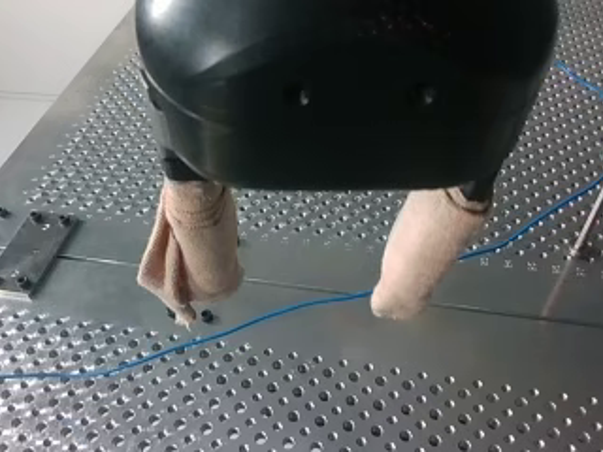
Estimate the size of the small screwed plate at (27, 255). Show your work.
Real size ≈ 9.8 cm
Edge pixels: (2, 297), (57, 215)
Apparent size = sqrt((57 - 2)^2 + (297 - 215)^2) = 99 px
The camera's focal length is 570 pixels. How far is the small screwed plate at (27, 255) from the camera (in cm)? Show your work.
Depth = focal length * real size / apparent size = 570 * 9.8 / 99 = 56.4 cm
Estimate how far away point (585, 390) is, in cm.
42.0
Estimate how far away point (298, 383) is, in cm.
43.5
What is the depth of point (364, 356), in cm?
44.8
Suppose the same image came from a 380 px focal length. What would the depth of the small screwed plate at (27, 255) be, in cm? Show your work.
Depth = focal length * real size / apparent size = 380 * 9.8 / 99 = 37.6 cm
